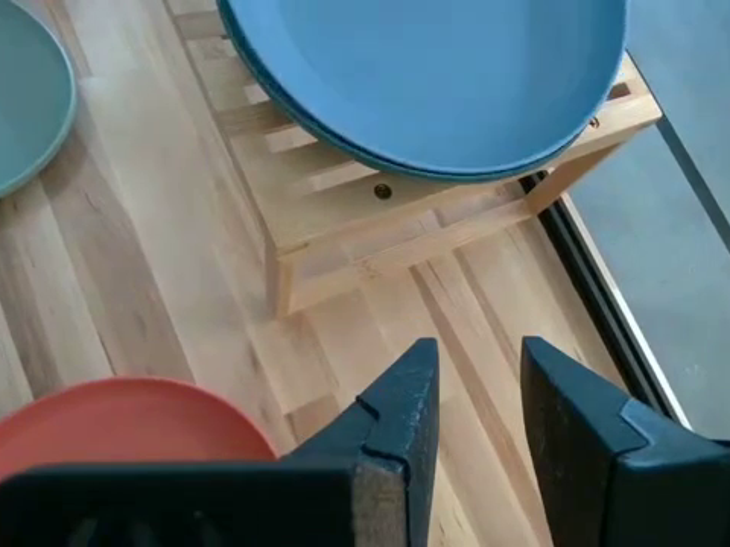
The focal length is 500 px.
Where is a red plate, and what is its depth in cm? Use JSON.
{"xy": [117, 418], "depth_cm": 31.0}
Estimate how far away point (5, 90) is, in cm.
35.2
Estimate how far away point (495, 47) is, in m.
0.26
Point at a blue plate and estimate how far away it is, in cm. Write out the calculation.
Pixel: (452, 88)
Edge pixels: (266, 90), (607, 90)
Size in pixels = 607 - 266 = 341 px
Physical size ~ 16.2 cm
Depth = focal length * physical size / size in pixels = 500 * 16.2 / 341 = 23.8 cm
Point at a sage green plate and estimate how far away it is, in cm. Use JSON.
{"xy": [6, 70], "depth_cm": 35.5}
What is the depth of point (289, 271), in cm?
25.8
